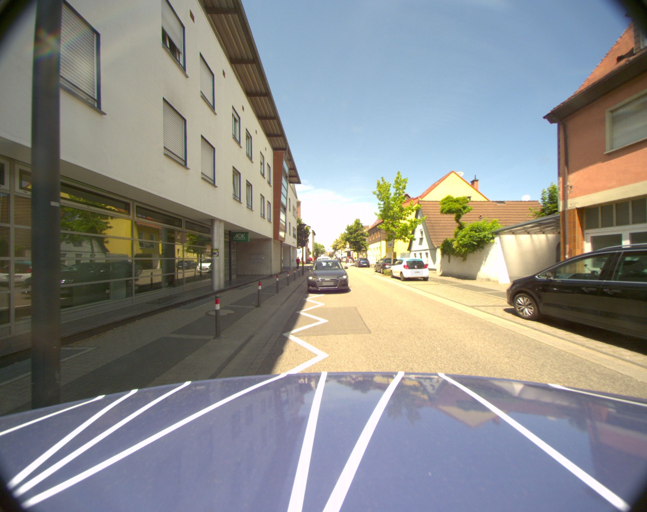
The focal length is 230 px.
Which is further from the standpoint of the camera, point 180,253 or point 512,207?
point 512,207

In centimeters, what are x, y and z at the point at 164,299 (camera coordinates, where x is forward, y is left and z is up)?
(749, 527, -134)

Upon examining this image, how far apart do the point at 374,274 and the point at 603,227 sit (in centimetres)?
1478

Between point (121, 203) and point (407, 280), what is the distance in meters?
13.7

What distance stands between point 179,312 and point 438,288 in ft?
37.9

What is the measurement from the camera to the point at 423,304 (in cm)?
807

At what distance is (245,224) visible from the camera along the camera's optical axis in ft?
39.1

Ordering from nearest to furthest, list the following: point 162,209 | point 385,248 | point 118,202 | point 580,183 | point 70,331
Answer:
point 70,331 < point 118,202 < point 162,209 < point 580,183 < point 385,248

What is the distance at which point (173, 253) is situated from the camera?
9.40 metres

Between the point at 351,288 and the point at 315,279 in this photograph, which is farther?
the point at 351,288

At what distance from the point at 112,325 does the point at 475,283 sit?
15.8 meters

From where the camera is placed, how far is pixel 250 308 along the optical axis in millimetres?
7539

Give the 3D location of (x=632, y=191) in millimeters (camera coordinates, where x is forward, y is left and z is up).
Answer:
(6715, -9102, 1974)

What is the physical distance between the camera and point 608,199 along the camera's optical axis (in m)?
7.30

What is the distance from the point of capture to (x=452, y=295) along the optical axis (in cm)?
988

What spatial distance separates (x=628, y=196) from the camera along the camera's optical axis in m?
6.83

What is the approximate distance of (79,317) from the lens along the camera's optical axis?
4711 mm

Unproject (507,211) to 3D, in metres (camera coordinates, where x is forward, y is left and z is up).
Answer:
(21.18, -17.03, 4.38)

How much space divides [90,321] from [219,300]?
3.72 metres

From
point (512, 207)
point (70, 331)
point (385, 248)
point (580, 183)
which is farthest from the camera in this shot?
point (385, 248)

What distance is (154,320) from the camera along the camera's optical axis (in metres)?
5.68

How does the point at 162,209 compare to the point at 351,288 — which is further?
the point at 351,288

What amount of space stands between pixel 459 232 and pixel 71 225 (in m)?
17.0
